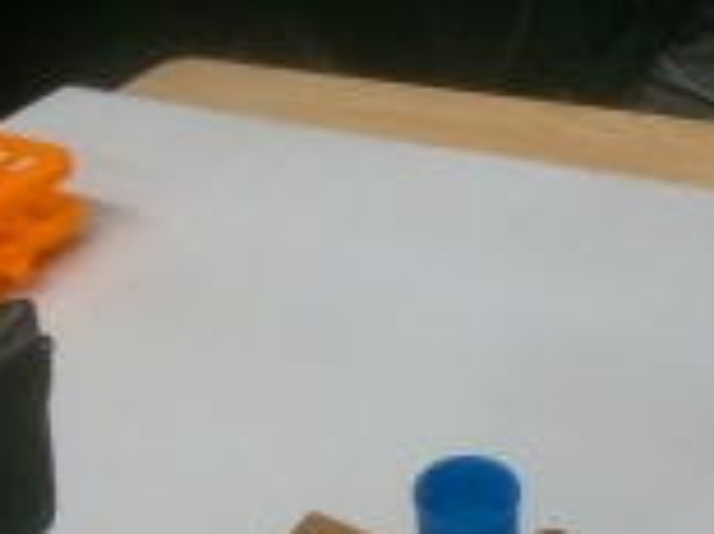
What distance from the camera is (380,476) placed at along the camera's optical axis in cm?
32.9

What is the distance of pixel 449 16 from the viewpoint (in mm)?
1671

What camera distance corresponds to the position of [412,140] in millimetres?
565

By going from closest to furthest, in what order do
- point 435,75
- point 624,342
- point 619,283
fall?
point 624,342
point 619,283
point 435,75

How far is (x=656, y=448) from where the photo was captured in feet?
1.026

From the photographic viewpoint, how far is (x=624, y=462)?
31.1 cm

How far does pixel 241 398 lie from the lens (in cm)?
37.9

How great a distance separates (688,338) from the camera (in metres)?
0.353

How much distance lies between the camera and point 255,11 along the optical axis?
1.700m

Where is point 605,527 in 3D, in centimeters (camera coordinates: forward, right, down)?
(29.2, 7.4, 7.8)

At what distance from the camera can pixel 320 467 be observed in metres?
0.339

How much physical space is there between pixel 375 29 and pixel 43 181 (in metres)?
1.330

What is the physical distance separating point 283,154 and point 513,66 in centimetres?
120.7

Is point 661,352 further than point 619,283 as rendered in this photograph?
No

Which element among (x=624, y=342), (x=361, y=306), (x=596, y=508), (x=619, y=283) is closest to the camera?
(x=596, y=508)

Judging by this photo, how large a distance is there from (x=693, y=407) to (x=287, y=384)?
148 mm

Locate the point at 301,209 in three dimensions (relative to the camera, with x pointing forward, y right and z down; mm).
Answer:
(488, -26, -28)

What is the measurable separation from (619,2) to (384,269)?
1555 millimetres

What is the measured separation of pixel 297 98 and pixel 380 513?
15.11 inches

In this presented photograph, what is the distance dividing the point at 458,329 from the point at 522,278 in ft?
0.130

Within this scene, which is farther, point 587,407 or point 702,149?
point 702,149

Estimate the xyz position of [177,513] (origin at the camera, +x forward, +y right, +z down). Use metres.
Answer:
(0.335, -0.059, 0.083)

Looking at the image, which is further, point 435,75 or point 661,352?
point 435,75
